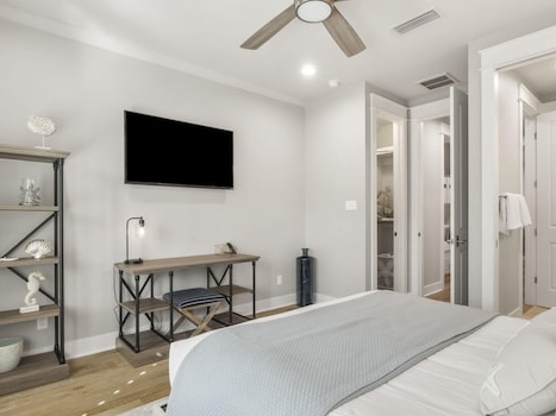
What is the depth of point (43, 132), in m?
2.496
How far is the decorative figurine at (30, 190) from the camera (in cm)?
246.1
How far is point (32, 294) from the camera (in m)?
2.482
